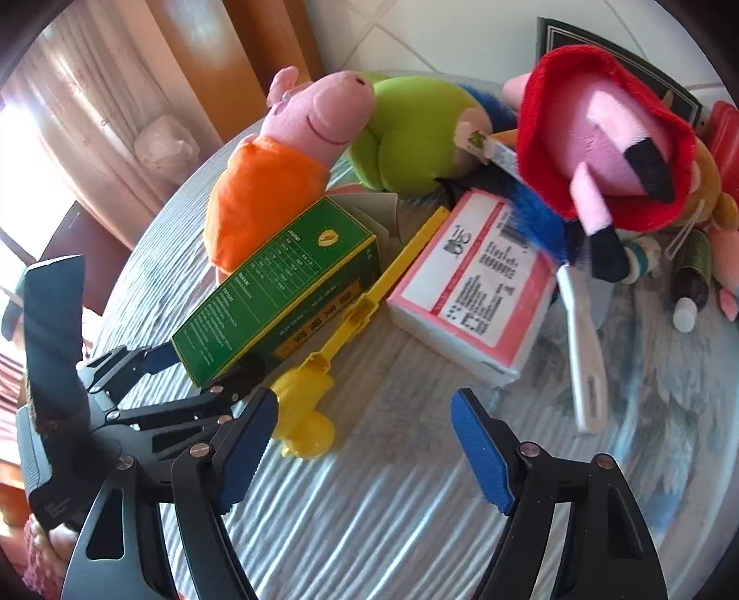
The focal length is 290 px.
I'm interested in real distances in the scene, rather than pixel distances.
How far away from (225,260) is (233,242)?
0.014m

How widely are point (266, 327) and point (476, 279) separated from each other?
0.394ft

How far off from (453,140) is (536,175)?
0.084 metres

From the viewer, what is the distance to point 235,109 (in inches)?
21.35

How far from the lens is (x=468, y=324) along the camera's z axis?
13.7 cm

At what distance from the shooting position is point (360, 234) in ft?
0.551

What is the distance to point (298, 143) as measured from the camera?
0.164m

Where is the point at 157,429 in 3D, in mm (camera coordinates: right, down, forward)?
(-86, 48, 89)

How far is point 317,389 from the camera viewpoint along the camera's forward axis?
5.70 inches

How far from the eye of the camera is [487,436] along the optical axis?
0.075 meters

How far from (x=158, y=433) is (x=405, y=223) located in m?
0.228

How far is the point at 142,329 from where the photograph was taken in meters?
0.254

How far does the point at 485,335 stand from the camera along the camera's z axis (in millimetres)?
133

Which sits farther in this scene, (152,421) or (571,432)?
(571,432)

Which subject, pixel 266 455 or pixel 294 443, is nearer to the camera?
pixel 294 443

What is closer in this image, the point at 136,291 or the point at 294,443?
the point at 294,443

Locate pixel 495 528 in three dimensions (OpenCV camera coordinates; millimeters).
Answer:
(82, 133, 126)

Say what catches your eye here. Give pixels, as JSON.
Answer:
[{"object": "white cap", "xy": [684, 316]}, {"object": "red dress", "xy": [604, 139]}]
